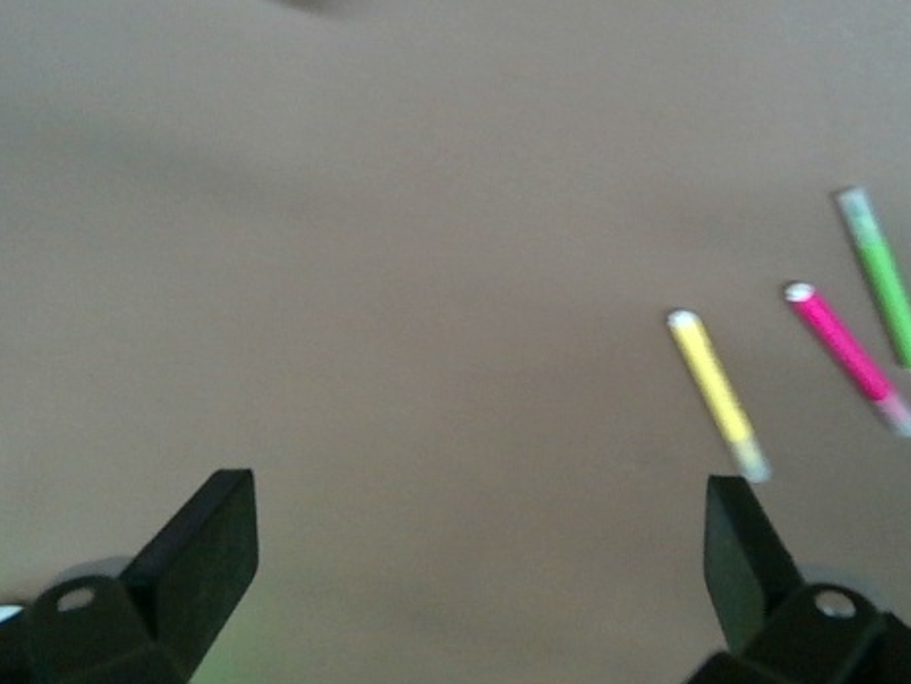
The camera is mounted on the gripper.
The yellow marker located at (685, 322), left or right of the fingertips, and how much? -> right: 109 mm
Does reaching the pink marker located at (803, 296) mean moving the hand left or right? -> right
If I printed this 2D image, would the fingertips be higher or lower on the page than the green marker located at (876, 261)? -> lower
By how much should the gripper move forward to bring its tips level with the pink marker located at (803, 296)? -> roughly 321 mm
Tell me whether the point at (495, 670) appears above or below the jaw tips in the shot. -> below
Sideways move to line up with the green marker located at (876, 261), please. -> right: 224 mm
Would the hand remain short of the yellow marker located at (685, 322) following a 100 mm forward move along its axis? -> yes
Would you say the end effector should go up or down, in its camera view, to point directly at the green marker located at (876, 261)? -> up
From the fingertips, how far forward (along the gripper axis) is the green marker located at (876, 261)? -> roughly 310 mm
